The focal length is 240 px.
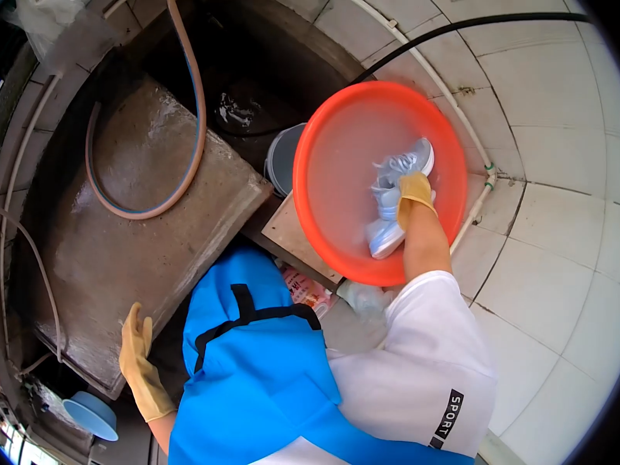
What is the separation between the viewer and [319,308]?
0.923 m

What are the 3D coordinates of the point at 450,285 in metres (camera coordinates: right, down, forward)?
(0.167, 0.062, 0.241)

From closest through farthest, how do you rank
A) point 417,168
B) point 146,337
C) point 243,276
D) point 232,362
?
point 232,362
point 146,337
point 243,276
point 417,168

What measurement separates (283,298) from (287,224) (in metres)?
0.253

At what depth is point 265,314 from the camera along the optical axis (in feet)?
1.316

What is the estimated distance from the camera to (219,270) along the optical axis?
53.4 centimetres

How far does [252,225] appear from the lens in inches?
26.12

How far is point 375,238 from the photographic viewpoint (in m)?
0.646

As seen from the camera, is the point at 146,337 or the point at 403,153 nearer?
the point at 146,337

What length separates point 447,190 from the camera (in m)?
0.652

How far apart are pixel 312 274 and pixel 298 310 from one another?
27.5cm

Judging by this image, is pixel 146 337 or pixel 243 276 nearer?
pixel 146 337

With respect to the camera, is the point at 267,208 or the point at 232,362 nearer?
the point at 232,362

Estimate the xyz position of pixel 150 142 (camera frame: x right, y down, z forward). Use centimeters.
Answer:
(-38.4, -21.9, 45.5)

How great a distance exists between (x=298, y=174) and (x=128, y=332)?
19.48 inches

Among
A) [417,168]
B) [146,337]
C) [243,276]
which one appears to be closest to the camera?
[146,337]

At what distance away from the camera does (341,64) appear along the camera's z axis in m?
0.611

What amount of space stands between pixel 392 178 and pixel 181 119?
1.902ft

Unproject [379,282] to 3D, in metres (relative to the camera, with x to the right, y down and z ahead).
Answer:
(0.185, 0.134, 0.609)

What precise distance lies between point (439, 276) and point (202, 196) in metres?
0.512

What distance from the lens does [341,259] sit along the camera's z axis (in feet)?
1.921

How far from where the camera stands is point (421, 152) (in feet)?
2.032

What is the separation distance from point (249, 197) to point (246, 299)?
25.7 cm
